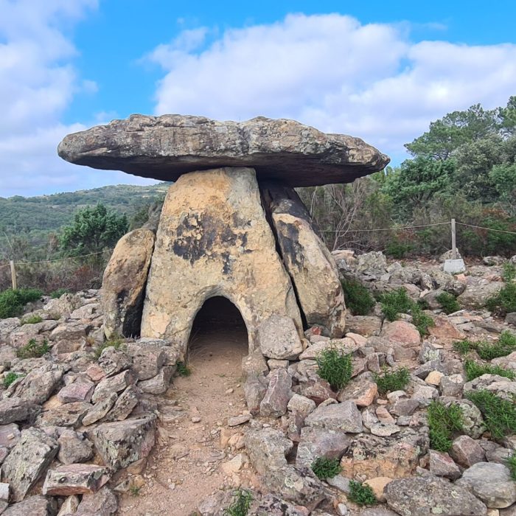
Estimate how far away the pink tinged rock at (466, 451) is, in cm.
394.5
